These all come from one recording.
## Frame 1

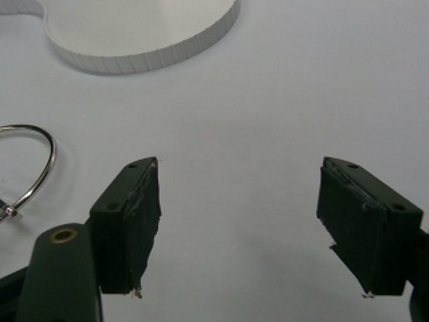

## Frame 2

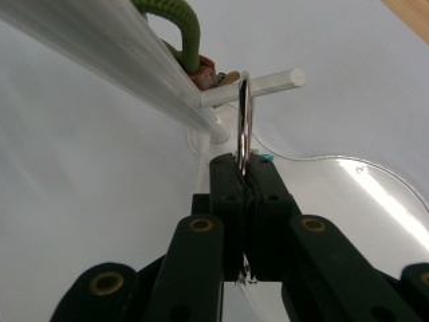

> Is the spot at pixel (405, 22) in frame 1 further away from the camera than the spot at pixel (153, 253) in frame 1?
yes
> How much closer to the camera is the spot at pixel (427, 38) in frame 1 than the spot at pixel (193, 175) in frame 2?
0.076 meters
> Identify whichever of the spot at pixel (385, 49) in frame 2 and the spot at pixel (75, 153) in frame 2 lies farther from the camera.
the spot at pixel (75, 153) in frame 2
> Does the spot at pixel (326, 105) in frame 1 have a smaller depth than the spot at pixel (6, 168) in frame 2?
yes
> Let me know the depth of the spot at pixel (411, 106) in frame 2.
about 0.248 meters
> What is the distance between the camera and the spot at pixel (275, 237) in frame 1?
about 0.139 meters
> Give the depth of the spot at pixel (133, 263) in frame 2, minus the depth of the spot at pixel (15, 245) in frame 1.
0.140 meters
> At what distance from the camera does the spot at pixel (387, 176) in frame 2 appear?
about 0.241 meters
